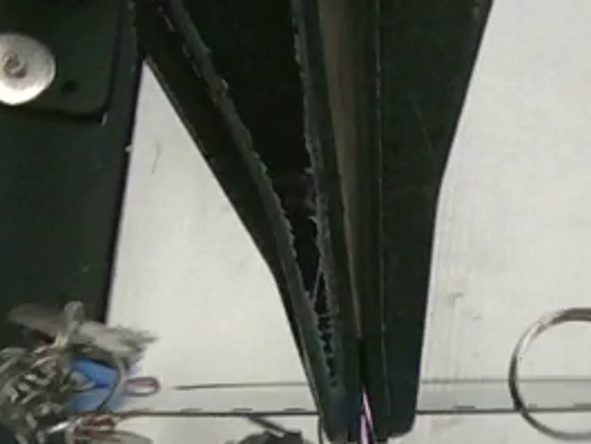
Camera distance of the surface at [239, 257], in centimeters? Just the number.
42
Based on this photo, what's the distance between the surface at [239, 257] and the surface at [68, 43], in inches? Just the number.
4
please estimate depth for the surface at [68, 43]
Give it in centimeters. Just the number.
43
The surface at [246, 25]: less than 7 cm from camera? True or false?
False.
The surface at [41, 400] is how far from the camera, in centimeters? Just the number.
40
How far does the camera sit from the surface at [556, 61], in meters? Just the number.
0.46
